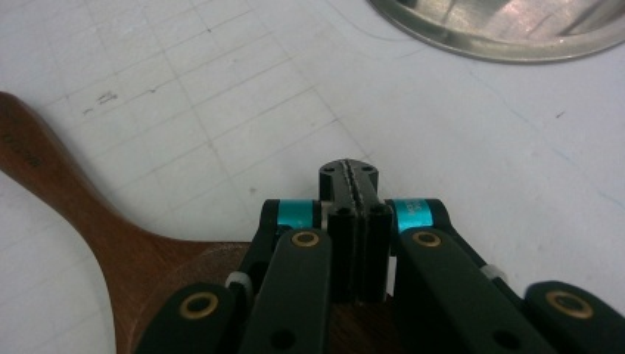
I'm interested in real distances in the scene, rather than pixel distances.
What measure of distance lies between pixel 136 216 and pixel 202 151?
0.033 m

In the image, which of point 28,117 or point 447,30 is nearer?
point 28,117

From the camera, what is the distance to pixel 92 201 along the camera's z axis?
0.098 meters

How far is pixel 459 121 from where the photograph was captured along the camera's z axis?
122mm

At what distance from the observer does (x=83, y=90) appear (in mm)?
144

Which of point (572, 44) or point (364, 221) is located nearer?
point (364, 221)

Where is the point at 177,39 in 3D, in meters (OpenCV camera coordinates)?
(-0.065, -0.066, 0.153)

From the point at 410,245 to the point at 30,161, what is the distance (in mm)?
121

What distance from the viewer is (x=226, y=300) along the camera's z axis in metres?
0.053

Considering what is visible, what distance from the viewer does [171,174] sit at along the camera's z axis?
122 mm

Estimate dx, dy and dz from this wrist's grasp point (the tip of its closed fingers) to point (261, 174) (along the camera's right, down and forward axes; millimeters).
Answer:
(-28, -7, 7)

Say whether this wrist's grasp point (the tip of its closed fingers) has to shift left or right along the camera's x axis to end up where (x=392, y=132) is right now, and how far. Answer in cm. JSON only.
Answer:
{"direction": "right", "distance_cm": 2.2}

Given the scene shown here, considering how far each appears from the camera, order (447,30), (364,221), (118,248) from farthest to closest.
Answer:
(447,30)
(118,248)
(364,221)

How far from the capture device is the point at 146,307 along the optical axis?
0.086 m

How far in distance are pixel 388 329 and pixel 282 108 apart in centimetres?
8.9

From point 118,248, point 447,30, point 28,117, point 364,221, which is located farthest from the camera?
point 447,30

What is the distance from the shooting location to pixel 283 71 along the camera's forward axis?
5.48 inches

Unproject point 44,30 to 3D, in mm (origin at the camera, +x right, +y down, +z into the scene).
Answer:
(-137, -75, 163)

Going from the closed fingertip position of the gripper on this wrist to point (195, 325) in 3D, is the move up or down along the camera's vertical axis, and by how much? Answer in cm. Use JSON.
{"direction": "down", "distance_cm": 1.6}

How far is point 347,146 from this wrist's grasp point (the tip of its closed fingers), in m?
0.020

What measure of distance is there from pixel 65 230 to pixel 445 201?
0.136 metres

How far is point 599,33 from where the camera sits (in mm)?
130

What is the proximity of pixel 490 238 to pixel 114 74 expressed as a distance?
168 millimetres

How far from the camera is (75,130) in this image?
13.4 cm

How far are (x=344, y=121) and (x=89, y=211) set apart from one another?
0.091 metres

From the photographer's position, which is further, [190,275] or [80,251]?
[80,251]

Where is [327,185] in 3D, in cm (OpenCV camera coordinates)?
(0.4, 0.2, 9.1)
